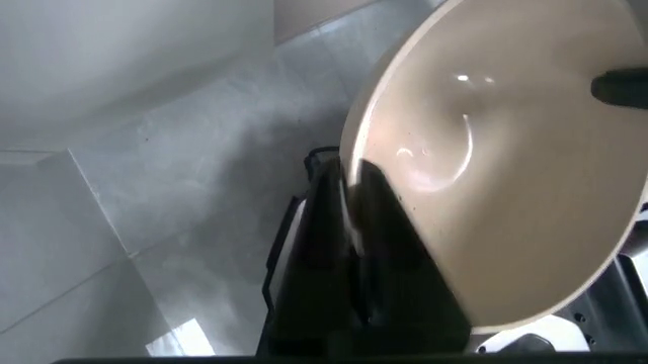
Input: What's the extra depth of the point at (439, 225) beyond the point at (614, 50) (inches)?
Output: Depth difference is 1.7 inches.
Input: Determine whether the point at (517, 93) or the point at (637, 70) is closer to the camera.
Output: The point at (637, 70) is closer.
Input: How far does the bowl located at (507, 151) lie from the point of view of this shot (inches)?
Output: 6.6 inches from the camera.
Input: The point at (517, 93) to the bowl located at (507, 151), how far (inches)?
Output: It comes to 1.1 inches.
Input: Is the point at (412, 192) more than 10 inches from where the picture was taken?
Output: no
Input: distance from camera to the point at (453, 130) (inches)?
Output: About 6.5 inches.
